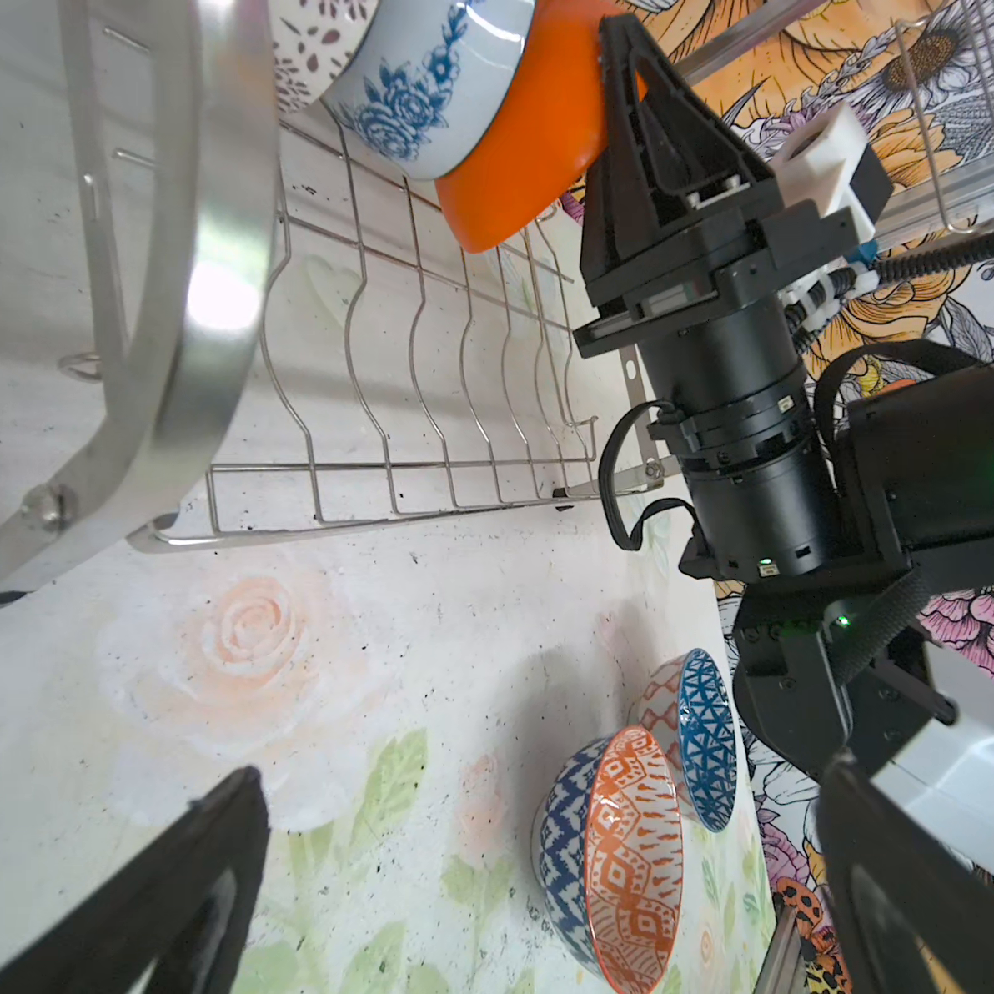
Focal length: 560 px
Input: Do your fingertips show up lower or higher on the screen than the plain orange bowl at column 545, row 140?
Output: Lower.
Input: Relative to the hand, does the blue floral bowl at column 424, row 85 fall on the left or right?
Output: left
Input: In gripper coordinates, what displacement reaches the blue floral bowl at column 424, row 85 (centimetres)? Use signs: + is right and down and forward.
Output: (-3.7, -11.4, 15.8)
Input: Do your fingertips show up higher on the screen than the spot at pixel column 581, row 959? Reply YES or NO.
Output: YES.
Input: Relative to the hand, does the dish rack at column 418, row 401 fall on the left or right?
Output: left
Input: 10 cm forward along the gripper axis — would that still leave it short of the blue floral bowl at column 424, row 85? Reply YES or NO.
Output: YES.
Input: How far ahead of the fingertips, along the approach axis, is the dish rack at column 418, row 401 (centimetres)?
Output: 23.6
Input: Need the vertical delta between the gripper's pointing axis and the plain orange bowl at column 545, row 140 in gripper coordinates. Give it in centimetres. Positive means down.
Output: -10.0
